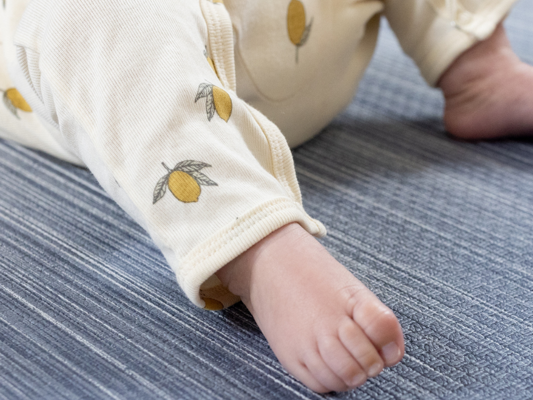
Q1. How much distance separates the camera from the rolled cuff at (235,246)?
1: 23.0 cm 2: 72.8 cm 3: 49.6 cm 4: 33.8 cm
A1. 2: 72.8 cm

